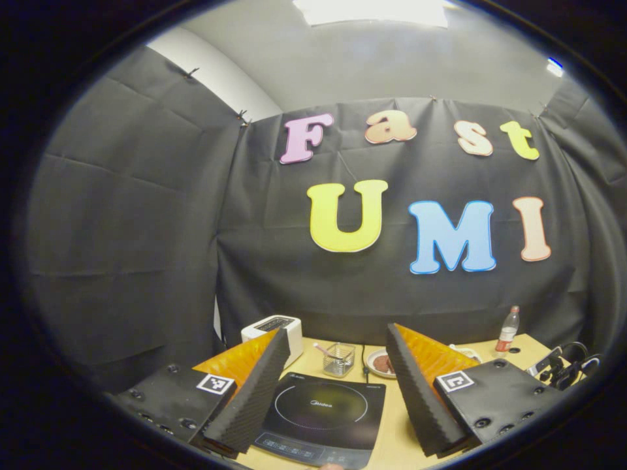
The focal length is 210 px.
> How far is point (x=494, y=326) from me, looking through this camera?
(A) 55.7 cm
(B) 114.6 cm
(A)
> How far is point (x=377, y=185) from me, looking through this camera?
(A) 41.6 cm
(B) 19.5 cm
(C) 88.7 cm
(C)
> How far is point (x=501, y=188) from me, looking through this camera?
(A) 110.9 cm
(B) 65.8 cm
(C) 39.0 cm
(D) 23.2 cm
(B)
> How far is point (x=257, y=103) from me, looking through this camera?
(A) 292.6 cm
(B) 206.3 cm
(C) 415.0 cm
(B)
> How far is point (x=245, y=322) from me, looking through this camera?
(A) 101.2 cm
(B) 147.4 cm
(A)
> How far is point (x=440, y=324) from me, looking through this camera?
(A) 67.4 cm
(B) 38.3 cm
(A)
